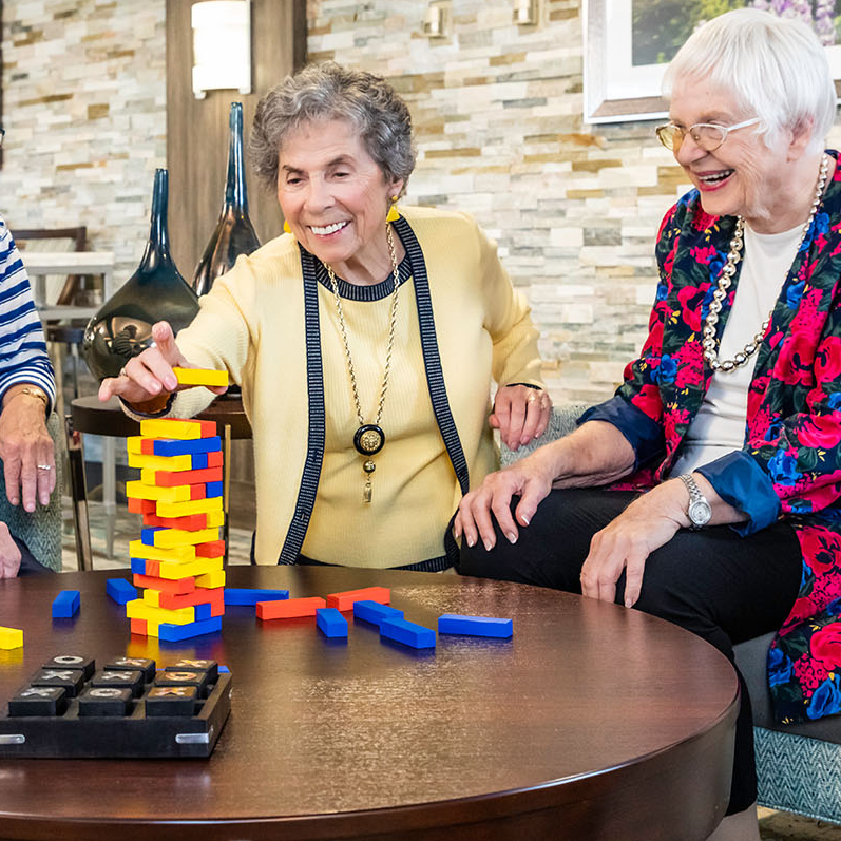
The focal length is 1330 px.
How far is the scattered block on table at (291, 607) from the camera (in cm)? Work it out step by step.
Endpoints: (255, 611), (327, 605)
Actual size: about 8.2 cm
Size in the image = sqrt((327 - 255)^2 + (611 - 605)^2) = 72 px
Depth = focal length * actual size / size in the image = 1330 * 8.2 / 72 = 151.5 cm
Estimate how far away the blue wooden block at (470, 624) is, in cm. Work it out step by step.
Endpoints: (437, 623), (512, 628)
Actual size: about 8.0 cm
Size in the image = sqrt((512 - 437)^2 + (628 - 623)^2) = 75 px
Depth = focal length * actual size / size in the image = 1330 * 8.0 / 75 = 141.9 cm
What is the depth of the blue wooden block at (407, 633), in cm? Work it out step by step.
Endpoints: (379, 623), (435, 643)
Actual size: about 6.2 cm
Size in the image = sqrt((435 - 379)^2 + (643 - 623)^2) = 59 px
Depth = focal length * actual size / size in the image = 1330 * 6.2 / 59 = 139.8 cm
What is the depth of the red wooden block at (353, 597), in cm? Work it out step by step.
Endpoints: (326, 605), (390, 593)
Actual size: about 7.6 cm
Size in the image = sqrt((390 - 326)^2 + (605 - 593)^2) = 65 px
Depth = focal length * actual size / size in the image = 1330 * 7.6 / 65 = 155.5 cm
